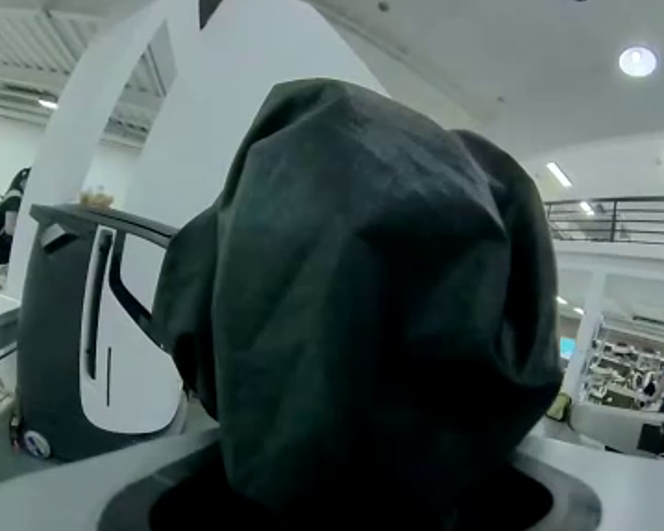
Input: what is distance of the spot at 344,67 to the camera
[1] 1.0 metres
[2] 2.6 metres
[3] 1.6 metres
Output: 2
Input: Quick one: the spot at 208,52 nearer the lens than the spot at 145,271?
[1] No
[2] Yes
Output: 1
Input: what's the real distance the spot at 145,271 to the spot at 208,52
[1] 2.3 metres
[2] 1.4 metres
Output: 1
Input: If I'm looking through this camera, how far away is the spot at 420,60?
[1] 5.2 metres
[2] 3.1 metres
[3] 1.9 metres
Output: 1
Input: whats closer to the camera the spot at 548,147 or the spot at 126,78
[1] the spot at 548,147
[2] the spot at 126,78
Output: 2
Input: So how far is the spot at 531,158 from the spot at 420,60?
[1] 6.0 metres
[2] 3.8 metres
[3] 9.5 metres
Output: 2
